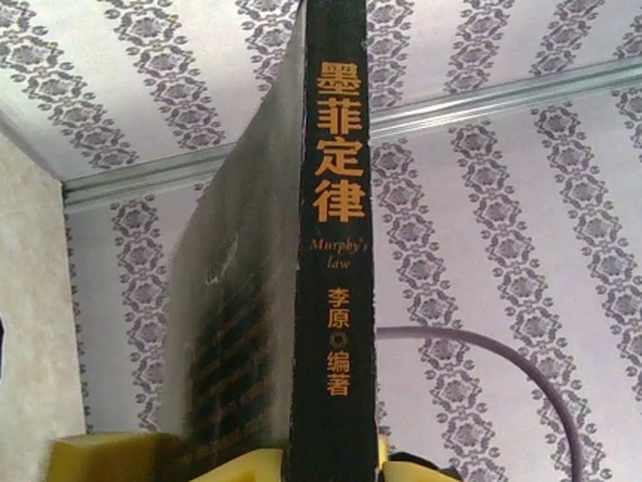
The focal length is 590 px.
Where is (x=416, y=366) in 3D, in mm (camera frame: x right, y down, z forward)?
(133, 174, 800)

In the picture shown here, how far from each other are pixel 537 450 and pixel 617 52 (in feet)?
1.98

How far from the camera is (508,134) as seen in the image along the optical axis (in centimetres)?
90.4

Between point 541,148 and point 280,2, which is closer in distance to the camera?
point 280,2

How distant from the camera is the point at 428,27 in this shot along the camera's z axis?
74.7 centimetres

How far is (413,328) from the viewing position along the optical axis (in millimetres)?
805

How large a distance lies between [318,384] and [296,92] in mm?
57

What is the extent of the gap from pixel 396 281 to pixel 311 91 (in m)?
0.75

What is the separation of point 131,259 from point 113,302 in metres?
0.07

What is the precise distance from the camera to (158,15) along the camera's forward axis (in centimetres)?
63.6

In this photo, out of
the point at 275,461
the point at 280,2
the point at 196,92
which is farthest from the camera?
the point at 196,92

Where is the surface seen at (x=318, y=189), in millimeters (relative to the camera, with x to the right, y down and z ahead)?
(0, -9, 101)

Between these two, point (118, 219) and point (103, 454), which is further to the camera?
point (118, 219)

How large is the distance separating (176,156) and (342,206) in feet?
2.74

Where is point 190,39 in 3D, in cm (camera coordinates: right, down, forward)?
(-14.7, -22.8, 67.9)

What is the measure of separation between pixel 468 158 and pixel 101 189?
0.56 m

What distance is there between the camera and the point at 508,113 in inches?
36.04

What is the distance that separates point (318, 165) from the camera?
0.10 meters

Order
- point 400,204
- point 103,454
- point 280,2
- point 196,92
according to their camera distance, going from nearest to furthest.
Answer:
point 103,454 → point 280,2 → point 196,92 → point 400,204

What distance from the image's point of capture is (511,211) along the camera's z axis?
863 millimetres

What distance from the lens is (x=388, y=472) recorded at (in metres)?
0.08

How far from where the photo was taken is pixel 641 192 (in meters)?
0.86

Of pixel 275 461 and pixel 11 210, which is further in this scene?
pixel 11 210
